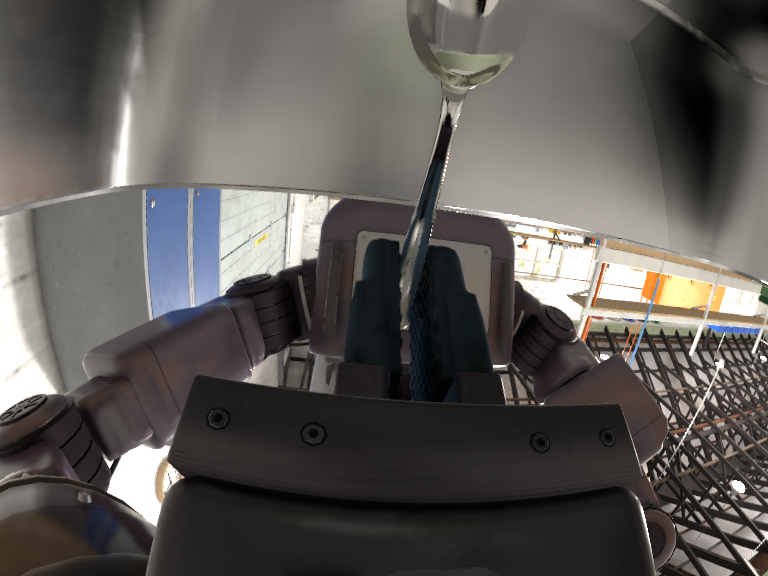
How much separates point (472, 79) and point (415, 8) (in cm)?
2.2

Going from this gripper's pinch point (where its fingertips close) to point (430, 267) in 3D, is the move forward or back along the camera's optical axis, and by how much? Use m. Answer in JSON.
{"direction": "back", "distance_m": 0.020}

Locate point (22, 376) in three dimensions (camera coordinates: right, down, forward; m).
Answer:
(-1.100, 0.269, 0.691)

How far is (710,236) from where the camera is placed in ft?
0.68

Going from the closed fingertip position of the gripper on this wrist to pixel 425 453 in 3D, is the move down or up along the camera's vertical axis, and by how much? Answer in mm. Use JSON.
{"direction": "down", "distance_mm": 31}

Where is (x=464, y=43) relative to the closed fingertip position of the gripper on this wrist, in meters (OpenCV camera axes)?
(0.012, -0.058, -0.058)

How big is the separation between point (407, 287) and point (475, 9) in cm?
9.1

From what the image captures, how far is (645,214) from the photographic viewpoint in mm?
199

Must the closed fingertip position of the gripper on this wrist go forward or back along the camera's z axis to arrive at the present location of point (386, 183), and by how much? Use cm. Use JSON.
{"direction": "forward", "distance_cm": 5.5}

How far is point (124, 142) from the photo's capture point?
0.14m

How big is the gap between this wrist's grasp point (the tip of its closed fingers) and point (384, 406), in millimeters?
70

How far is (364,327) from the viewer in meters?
0.09

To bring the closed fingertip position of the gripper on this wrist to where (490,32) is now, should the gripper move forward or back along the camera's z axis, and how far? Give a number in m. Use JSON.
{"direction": "back", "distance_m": 0.061}

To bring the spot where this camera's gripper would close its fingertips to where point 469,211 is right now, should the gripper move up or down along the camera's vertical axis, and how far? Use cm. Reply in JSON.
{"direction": "up", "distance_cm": 4.1}

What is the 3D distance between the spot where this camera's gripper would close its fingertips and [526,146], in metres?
0.12

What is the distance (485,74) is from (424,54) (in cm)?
1.5

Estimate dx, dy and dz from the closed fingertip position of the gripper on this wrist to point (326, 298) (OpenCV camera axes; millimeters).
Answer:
(-85, 16, 353)

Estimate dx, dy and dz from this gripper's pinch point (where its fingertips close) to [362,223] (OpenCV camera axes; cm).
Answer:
(-3.8, -9.0, 37.8)

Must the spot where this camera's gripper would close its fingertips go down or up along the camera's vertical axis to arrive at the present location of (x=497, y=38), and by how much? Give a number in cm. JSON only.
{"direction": "up", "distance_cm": 5.8}

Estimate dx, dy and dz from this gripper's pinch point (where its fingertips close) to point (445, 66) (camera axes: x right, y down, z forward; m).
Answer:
(0.007, -0.052, -0.056)
